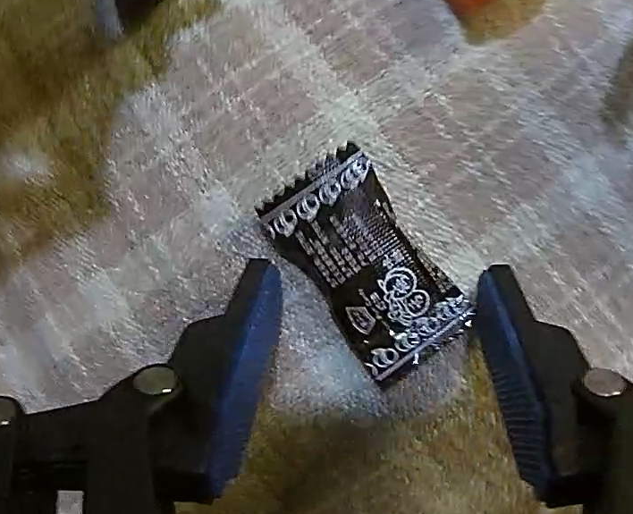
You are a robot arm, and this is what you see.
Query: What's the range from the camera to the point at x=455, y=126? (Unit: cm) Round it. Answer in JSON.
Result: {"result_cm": 13}
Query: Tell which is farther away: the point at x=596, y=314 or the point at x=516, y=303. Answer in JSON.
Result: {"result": "point at x=596, y=314"}
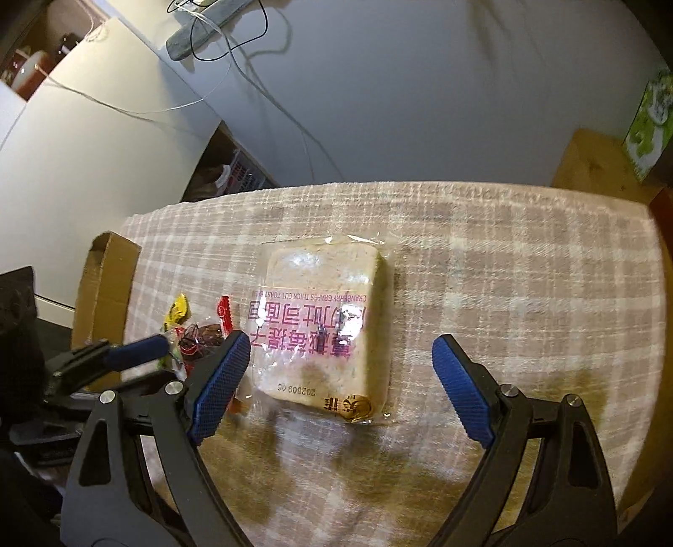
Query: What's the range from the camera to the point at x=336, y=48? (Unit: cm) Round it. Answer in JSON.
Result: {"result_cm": 38}
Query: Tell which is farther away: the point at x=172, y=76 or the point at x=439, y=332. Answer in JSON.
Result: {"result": "point at x=172, y=76"}
